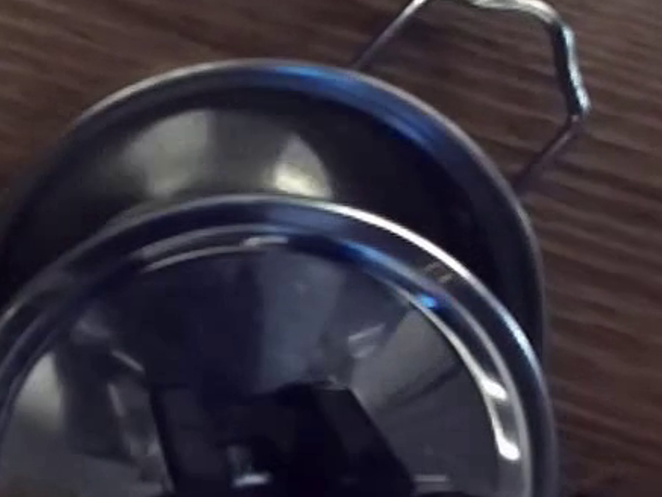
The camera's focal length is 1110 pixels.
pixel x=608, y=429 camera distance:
9.0 in
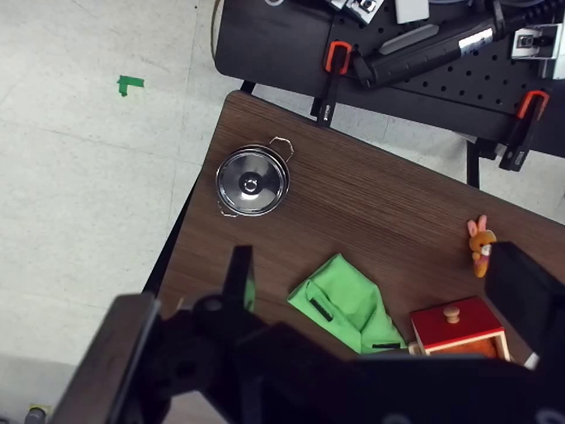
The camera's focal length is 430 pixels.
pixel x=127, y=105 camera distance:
52.9 in
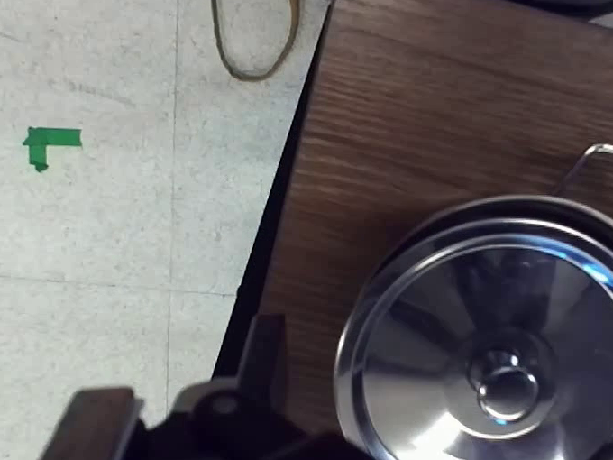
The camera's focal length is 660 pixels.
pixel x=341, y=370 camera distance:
6.9 in
